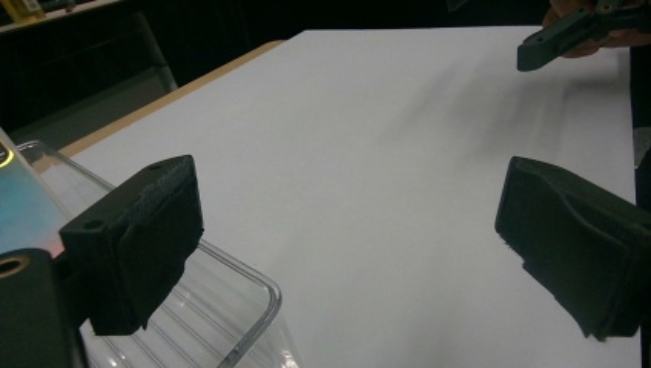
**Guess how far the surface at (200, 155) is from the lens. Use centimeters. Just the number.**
33.7

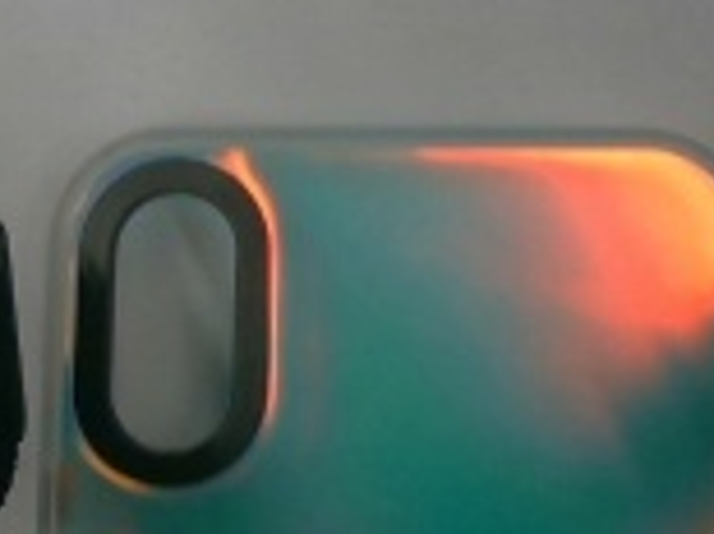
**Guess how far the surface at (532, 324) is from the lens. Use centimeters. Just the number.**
9.2

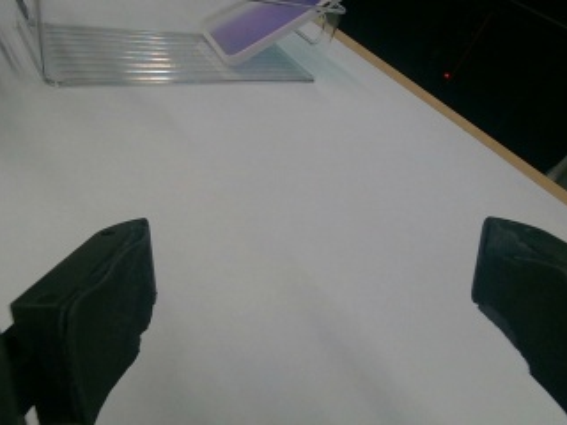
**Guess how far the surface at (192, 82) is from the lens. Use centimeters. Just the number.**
32.1

